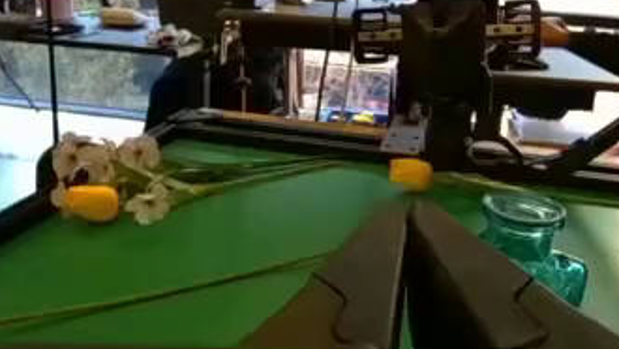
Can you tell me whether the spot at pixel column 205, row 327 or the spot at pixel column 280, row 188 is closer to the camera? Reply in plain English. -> The spot at pixel column 205, row 327 is closer.
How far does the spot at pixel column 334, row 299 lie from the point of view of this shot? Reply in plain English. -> Maybe 69 mm.
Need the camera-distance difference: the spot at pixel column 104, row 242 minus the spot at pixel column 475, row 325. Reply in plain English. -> About 474 mm.
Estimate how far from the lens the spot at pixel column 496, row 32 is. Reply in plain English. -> About 587 mm from the camera.
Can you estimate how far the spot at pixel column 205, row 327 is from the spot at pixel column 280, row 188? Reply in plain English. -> Just about 270 mm.
